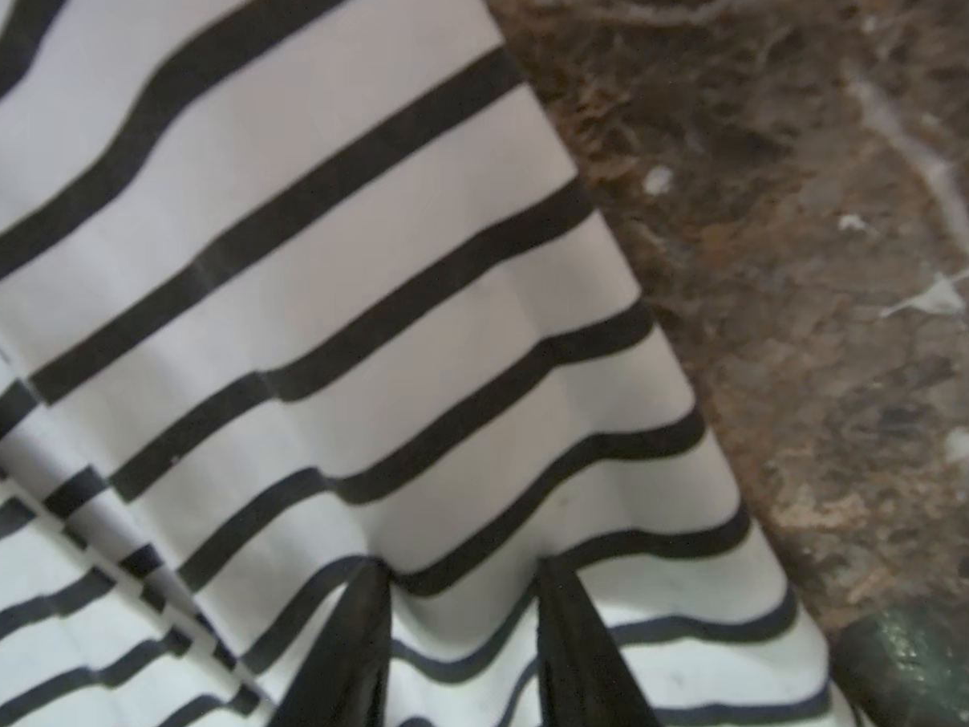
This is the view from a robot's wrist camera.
* **Up or down in image to aim the jaws at the cloth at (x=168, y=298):** up
* **sideways move to the cloth (centimeters):** left by 4.6
* **distance camera to the cloth (centimeters):** 8.3
